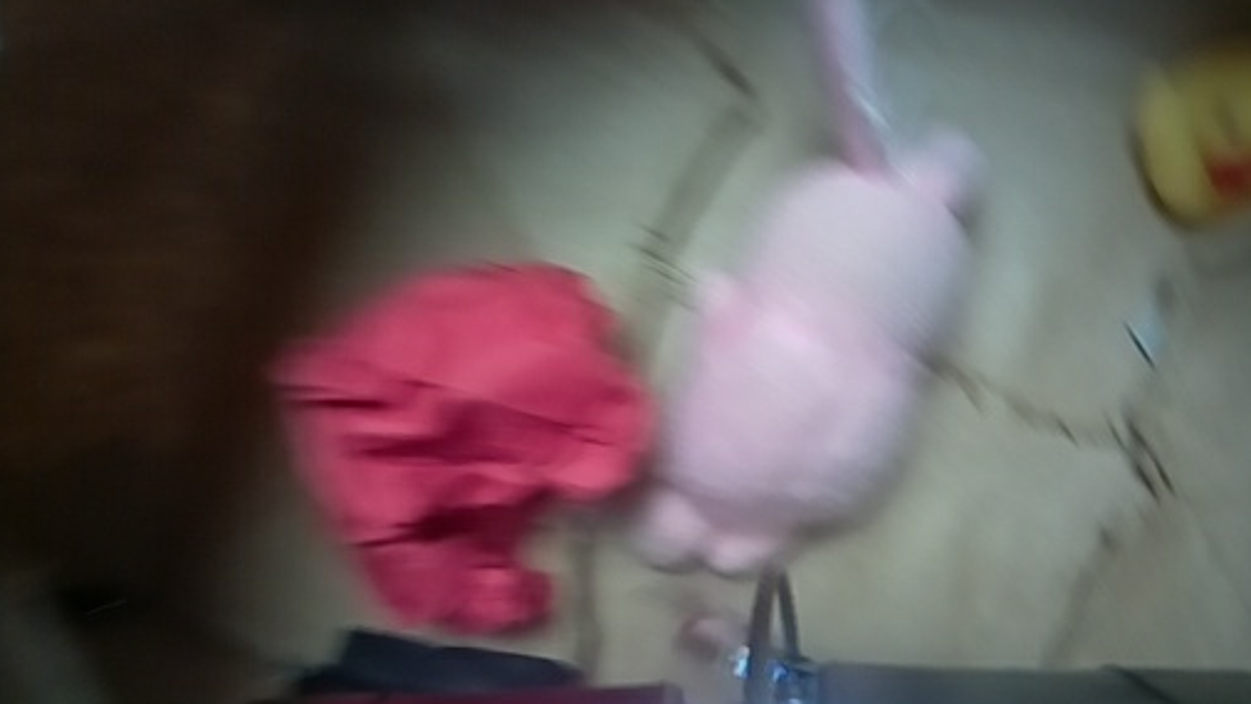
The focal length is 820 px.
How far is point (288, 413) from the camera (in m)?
0.17
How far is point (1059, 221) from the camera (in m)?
0.16
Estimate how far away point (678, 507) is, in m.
0.14
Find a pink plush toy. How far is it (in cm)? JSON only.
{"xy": [794, 403], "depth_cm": 12.7}
